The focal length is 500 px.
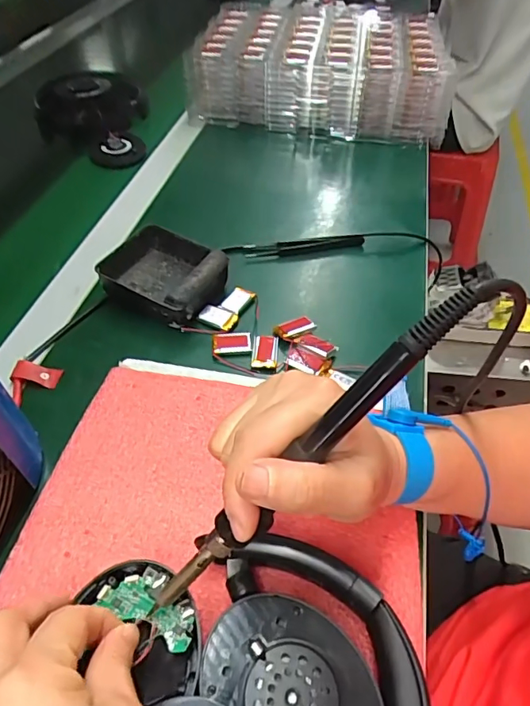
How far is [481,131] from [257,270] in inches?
40.46

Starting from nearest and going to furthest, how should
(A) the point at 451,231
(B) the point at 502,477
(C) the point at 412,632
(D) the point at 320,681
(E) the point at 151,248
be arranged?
(D) the point at 320,681
(C) the point at 412,632
(B) the point at 502,477
(E) the point at 151,248
(A) the point at 451,231

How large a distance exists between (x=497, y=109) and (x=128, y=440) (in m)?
1.261

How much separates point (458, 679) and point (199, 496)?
0.740 feet

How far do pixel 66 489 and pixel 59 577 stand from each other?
54mm

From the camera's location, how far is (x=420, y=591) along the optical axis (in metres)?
0.274

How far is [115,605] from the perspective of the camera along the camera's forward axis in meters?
0.254

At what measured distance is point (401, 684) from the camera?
225 mm

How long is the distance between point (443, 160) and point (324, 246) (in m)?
0.966

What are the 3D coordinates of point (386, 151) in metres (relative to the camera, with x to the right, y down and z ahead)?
(0.164, -0.272, 0.668)

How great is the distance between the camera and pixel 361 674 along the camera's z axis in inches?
8.94

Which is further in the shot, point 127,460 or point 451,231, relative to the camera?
point 451,231

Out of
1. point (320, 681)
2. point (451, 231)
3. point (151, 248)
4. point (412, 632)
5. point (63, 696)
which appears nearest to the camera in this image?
point (63, 696)

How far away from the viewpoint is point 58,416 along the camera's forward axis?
362 millimetres

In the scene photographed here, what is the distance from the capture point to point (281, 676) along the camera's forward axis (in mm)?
223

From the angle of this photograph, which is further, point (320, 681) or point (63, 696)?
point (320, 681)

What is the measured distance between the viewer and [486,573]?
19.26 inches

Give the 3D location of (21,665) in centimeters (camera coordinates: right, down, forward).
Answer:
(-8.5, 10.9, 17.3)

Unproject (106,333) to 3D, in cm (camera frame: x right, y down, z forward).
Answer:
(-13.2, -1.6, 41.6)

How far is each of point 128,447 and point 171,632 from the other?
125 mm

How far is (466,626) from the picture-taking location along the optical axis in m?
0.402

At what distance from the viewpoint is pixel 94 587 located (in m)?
0.254
